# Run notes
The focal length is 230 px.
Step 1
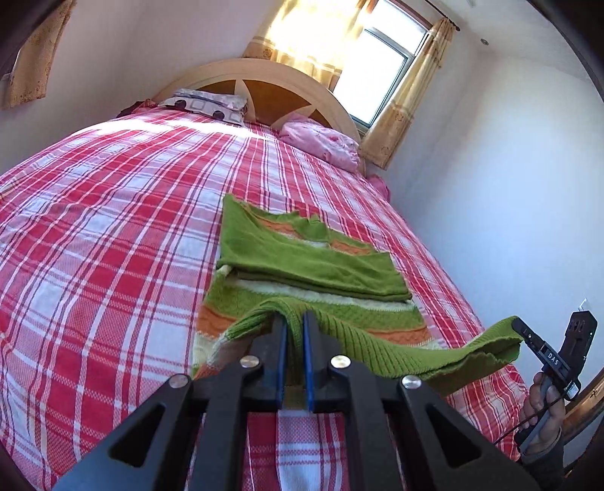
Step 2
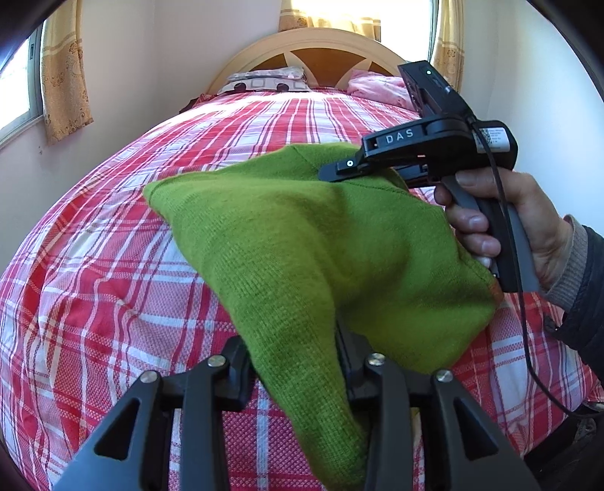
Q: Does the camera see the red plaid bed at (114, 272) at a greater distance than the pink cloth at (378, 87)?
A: no
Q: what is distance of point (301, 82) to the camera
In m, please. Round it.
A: approx. 1.2 metres
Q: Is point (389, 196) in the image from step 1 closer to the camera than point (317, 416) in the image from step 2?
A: no
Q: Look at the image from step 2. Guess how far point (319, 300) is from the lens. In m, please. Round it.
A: approx. 0.1 metres
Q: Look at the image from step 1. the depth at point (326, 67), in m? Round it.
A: approx. 1.4 metres
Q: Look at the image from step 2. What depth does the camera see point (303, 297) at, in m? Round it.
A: approx. 0.1 metres
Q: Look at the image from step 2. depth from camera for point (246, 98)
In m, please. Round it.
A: approx. 0.9 metres
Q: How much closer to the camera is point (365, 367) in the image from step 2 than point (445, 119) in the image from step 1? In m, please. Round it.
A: 1.6 metres
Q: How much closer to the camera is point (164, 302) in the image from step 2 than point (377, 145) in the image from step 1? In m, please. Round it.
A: 1.5 metres
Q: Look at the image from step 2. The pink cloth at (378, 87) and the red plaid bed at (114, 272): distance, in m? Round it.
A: approx. 1.6 metres
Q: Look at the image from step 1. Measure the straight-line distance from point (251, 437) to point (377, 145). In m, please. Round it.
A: approx. 2.0 metres
